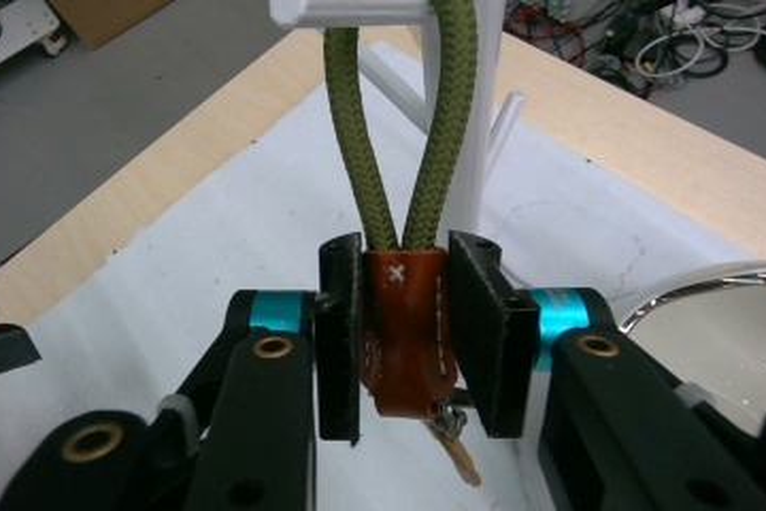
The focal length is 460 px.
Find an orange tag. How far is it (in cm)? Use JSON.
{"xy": [409, 371], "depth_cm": 9.7}
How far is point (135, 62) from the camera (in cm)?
138.3
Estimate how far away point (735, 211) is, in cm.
28.0
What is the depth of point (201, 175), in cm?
36.9
